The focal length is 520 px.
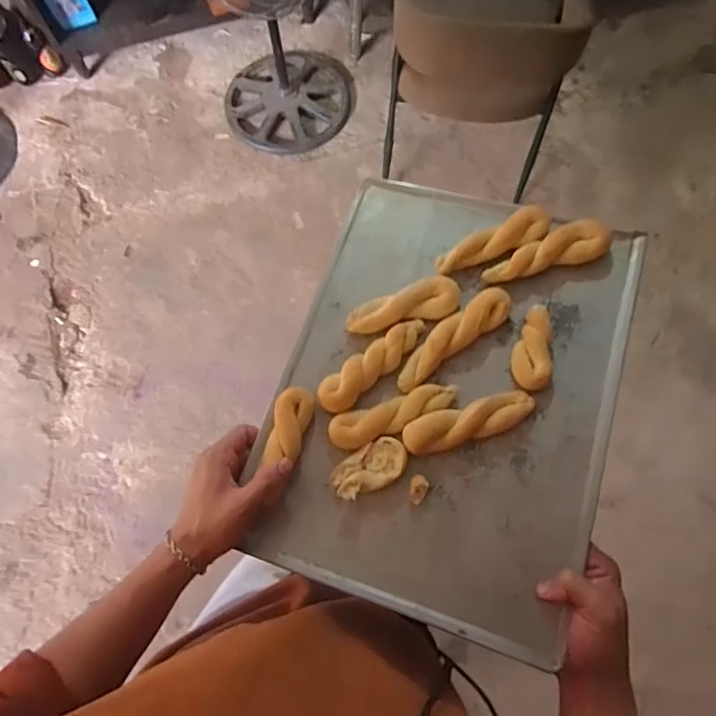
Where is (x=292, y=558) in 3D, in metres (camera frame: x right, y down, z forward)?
(-0.063, 0.193, 0.500)

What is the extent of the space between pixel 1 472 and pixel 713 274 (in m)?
2.476

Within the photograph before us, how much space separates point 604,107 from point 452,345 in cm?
210.9

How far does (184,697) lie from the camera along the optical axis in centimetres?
29.2

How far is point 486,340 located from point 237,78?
6.838 feet

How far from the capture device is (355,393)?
20.89 inches

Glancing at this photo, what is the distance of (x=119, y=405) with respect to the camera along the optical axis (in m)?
1.713

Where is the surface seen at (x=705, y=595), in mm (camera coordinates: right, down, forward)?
(1029, 705, 1536)

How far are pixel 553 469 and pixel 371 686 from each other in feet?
0.812

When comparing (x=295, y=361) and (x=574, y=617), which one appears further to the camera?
(x=295, y=361)

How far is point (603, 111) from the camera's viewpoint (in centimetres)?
213.4

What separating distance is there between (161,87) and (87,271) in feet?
2.927

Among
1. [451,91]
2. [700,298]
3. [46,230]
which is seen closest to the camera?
[451,91]

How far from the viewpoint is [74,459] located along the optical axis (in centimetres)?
165.9

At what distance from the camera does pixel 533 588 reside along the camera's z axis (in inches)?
18.30

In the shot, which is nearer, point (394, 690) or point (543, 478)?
point (394, 690)

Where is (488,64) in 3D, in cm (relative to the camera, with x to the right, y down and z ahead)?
(37.0, -83.4, 147.3)

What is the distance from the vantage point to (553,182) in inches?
78.11

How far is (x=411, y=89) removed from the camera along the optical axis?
62.92 inches

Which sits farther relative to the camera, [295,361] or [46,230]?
[46,230]

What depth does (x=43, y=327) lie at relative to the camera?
1842mm

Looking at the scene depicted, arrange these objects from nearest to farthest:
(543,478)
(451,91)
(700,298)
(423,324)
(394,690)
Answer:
(394,690), (543,478), (423,324), (451,91), (700,298)

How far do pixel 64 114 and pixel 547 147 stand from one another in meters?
2.003
